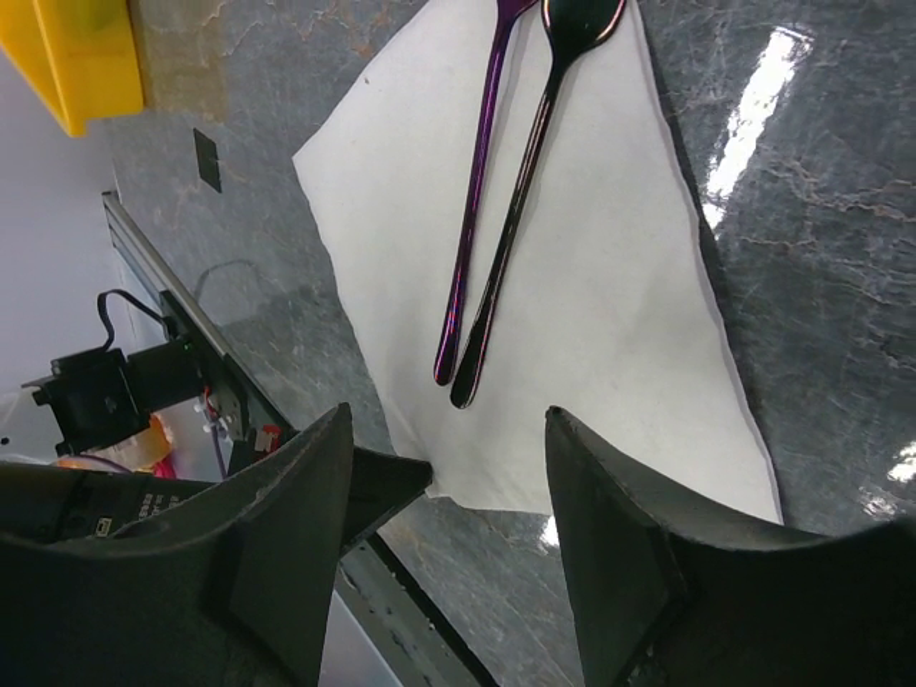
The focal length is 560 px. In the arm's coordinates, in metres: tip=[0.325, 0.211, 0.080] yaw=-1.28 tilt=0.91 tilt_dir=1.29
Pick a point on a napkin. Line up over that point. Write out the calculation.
Napkin: at (608, 332)
Spot straight below the gripper: (595, 349)
Error right in the picture ≈ 0.004 m
Error up in the picture ≈ 0.008 m
Picture right, in the arm's axes = (cos(yaw), sin(yaw)) = (cos(-1.28), sin(-1.28)) = (0.287, -0.958)
Picture up, in the arm's axes = (-sin(yaw), cos(yaw)) = (0.958, 0.287)
Move = error right · picture right + error up · picture up = 0.004 · (0.287, -0.958) + 0.008 · (0.958, 0.287) = (0.009, -0.002) m
New position = tip + move = (0.325, 0.211) + (0.009, -0.002) = (0.334, 0.209) m
Distance to move = √(0.009² + (-0.002)²) = 0.009 m
Already lined up (within 0.02 m)? 0.009 < 0.02, so yes
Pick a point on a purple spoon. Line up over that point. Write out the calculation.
Purple spoon: at (455, 304)
Spot straight below the gripper: (595, 349)
Error right in the picture ≈ -0.067 m
Error up in the picture ≈ -0.001 m
Picture right, in the arm's axes = (cos(yaw), sin(yaw)) = (cos(-1.28), sin(-1.28)) = (0.287, -0.958)
Picture up, in the arm's axes = (-sin(yaw), cos(yaw)) = (0.958, 0.287)
Move = error right · picture right + error up · picture up = -0.067 · (0.287, -0.958) + (-0.001) · (0.958, 0.287) = (-0.020, 0.064) m
New position = tip + move = (0.325, 0.211) + (-0.020, 0.064) = (0.305, 0.275) m
Distance to move = √((-0.020)² + 0.064²) = 0.067 m
Already lined up (within 0.02 m)? 0.067 ≥ 0.02, so no
